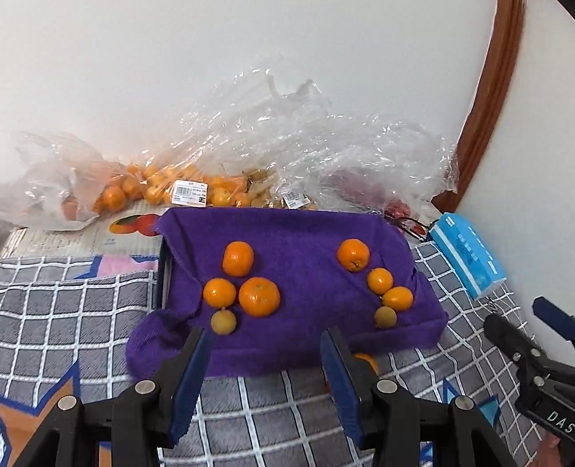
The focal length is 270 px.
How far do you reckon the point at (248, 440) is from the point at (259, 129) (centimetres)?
40.1
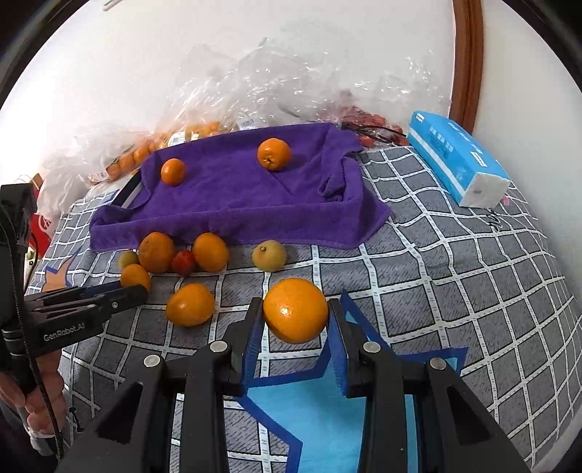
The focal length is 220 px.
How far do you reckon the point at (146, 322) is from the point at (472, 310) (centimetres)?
27.9
